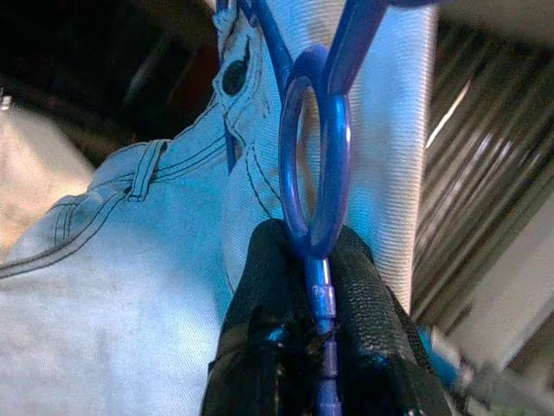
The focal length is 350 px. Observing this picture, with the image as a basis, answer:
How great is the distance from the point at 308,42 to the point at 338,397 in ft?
0.267

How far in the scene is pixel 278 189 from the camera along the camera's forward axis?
10.3cm

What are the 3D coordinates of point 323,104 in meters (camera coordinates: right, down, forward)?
(0.009, -0.019, 0.063)

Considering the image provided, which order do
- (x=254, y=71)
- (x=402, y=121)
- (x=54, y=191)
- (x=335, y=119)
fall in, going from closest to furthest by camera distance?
(x=335, y=119)
(x=402, y=121)
(x=254, y=71)
(x=54, y=191)

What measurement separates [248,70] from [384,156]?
0.230ft

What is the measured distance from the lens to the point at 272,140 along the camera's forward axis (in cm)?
10.4

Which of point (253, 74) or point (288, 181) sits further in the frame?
point (253, 74)

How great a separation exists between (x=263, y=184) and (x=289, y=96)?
0.105ft

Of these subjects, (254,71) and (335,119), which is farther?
(254,71)

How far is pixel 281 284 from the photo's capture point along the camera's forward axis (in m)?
0.065

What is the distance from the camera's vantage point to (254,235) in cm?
8.3

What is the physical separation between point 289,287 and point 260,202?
0.049 m

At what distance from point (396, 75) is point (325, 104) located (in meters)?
0.031

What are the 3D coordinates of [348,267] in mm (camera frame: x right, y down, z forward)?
(15, 12, 71)

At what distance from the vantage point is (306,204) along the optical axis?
8.7cm

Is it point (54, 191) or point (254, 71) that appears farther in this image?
point (54, 191)

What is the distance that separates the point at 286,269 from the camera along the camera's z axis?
0.068 metres

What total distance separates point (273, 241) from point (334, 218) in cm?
1.6

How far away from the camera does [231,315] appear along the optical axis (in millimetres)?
66

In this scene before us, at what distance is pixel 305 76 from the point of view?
7.5 centimetres

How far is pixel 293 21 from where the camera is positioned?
9.2cm

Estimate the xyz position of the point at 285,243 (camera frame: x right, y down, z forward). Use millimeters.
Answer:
(2, 8, 76)

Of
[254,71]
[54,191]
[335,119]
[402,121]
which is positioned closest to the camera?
[335,119]
